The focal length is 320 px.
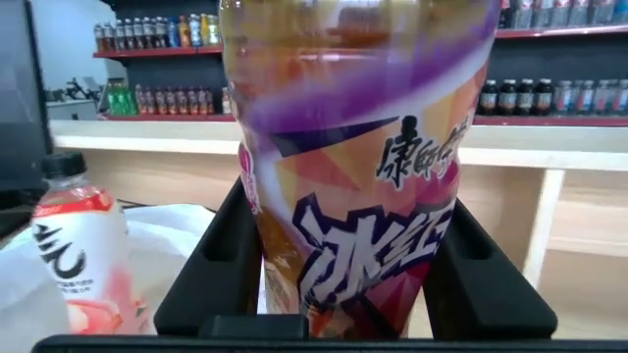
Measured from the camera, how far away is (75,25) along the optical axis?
307.3cm

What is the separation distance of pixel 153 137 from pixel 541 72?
1897 mm

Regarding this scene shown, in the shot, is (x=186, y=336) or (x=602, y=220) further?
(x=602, y=220)

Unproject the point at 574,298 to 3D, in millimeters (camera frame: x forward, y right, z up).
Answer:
(372, 309, -141)

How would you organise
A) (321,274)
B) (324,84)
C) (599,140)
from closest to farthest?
(324,84) → (321,274) → (599,140)

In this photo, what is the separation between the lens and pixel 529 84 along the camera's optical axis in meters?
1.54

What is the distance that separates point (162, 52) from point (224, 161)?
5.284ft

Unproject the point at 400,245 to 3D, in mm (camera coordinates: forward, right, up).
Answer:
(78, 22, -16)

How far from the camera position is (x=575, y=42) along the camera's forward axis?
1549 millimetres

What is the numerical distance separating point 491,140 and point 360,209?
0.38 m

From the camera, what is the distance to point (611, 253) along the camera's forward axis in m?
0.43

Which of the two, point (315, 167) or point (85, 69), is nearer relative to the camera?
point (315, 167)

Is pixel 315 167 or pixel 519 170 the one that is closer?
pixel 315 167

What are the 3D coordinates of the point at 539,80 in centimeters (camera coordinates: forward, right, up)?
(165.2, 119.2, 50.4)

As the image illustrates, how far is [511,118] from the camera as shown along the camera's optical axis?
1.56 meters

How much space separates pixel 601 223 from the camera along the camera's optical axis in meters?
0.42

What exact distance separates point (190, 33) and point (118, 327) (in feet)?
6.11

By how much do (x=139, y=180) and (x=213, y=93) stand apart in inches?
62.58

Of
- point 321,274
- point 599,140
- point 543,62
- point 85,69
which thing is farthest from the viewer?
point 85,69

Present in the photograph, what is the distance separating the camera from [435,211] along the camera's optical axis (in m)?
0.08

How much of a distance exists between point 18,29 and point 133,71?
1866 mm

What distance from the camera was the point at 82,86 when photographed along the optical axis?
3311 millimetres

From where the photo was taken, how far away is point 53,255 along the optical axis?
0.26m
